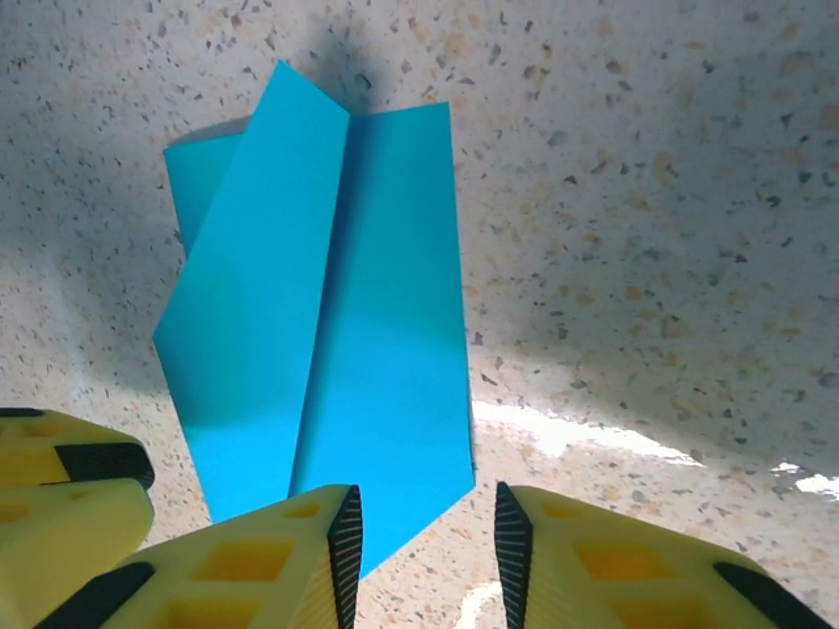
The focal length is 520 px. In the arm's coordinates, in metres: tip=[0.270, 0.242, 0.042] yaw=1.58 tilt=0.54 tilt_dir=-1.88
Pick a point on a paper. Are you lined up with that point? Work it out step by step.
Paper: at (355, 329)
Going straight down, the gripper lands at: (501, 425)
Error right in the picture ≈ -0.041 m
Error up in the picture ≈ 0.018 m
Picture right, in the arm's axes = (cos(yaw), sin(yaw)) = (cos(1.58), sin(1.58)) = (-0.009, 1.000)
Picture up, in the arm's axes = (-sin(yaw), cos(yaw)) = (-1.000, -0.009)
Move = error right * picture right + error up * picture up = -0.041 * (-0.009, 1.000) + 0.018 * (-1.000, -0.009) = (-0.018, -0.041) m
New position = tip + move = (0.270, 0.242) + (-0.018, -0.041) = (0.252, 0.201) m
Distance to move = sqrt((-0.018)^2 + (-0.041)^2) = 0.045 m
Lined up (within 0.02 m)? 0.045 >= 0.02, so no
